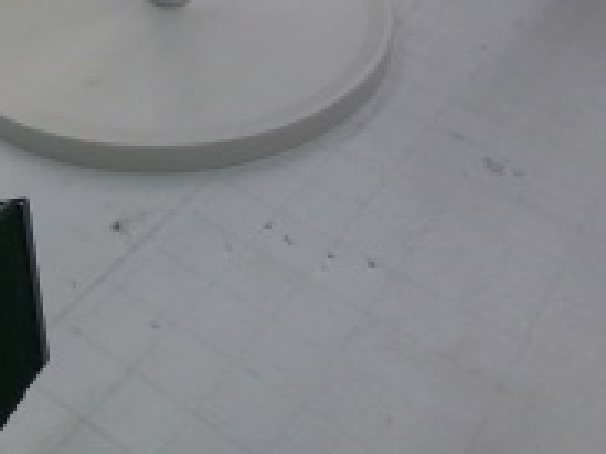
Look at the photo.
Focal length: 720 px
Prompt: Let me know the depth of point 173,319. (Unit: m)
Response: Around 0.231 metres

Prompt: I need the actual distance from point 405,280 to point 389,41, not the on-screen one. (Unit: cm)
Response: Around 12.8 centimetres

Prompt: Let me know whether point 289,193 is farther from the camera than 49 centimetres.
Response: No

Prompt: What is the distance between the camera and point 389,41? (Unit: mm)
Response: Around 325 millimetres

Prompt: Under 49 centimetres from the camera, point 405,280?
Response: Yes

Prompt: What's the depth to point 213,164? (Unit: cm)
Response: Around 27.6 centimetres

